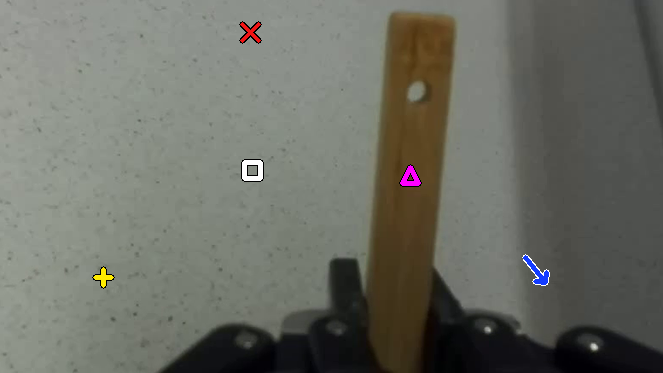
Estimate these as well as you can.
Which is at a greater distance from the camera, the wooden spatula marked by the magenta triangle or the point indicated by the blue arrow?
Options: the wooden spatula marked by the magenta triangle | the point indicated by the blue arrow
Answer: the point indicated by the blue arrow
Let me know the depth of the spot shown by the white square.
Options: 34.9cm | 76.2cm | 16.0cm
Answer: 34.9cm
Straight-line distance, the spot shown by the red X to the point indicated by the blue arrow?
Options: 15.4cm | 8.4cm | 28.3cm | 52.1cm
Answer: 28.3cm
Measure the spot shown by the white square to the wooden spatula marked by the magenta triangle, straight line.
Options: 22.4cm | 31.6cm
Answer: 22.4cm
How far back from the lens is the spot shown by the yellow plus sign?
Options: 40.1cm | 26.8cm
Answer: 26.8cm
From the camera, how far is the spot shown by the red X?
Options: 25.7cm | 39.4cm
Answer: 39.4cm
